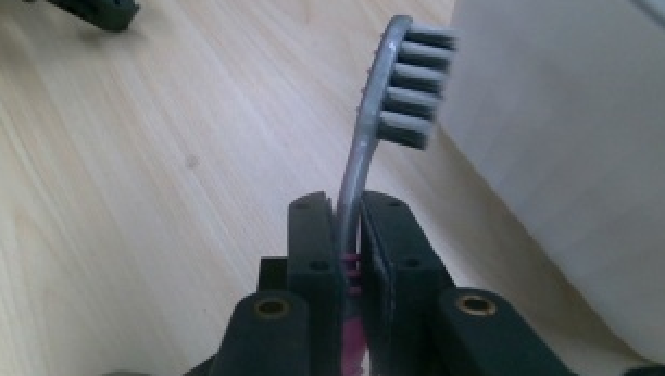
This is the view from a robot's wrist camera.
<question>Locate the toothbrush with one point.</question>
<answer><392, 96></answer>
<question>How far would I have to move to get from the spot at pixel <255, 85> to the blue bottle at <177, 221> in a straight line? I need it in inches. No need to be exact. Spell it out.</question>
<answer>Not visible</answer>
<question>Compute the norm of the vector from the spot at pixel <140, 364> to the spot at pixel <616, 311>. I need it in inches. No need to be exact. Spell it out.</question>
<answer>Seven inches</answer>
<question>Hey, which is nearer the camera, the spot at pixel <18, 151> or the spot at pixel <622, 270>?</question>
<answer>The spot at pixel <622, 270></answer>
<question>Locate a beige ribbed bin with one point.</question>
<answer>Not in the image</answer>
